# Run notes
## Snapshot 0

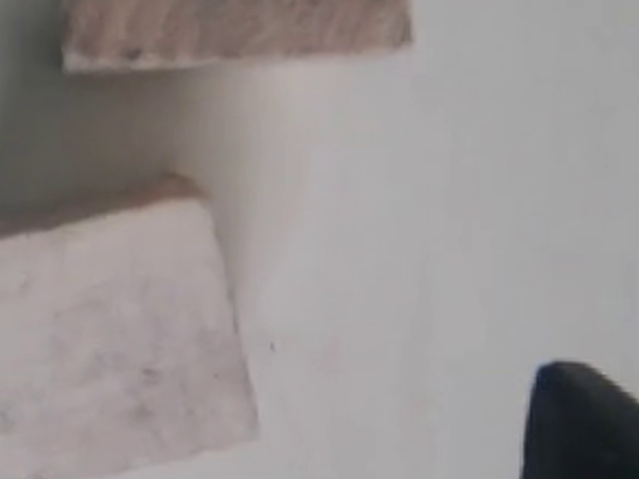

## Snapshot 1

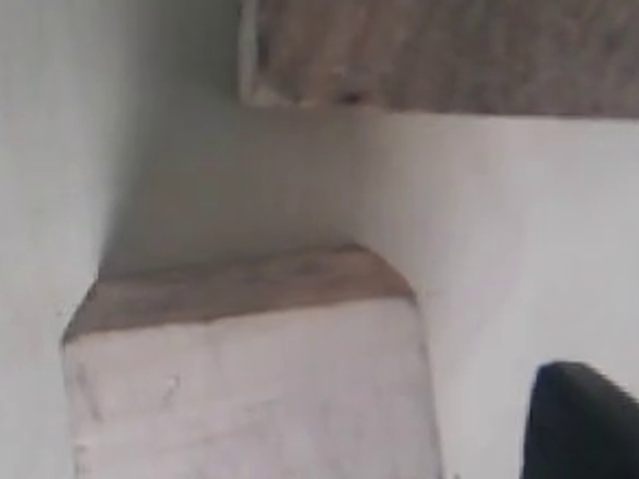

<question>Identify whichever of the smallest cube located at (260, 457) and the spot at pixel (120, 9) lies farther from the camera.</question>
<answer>the spot at pixel (120, 9)</answer>
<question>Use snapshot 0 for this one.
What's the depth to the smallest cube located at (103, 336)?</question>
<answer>14.2 cm</answer>
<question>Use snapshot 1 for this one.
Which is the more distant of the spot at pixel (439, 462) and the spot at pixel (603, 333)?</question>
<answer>the spot at pixel (603, 333)</answer>
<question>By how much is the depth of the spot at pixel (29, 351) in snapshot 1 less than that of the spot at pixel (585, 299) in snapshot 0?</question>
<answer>5.6 cm</answer>
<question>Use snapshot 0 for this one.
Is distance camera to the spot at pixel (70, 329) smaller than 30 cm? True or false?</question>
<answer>true</answer>
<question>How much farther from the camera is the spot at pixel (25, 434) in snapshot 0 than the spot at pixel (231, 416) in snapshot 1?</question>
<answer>3.6 cm</answer>
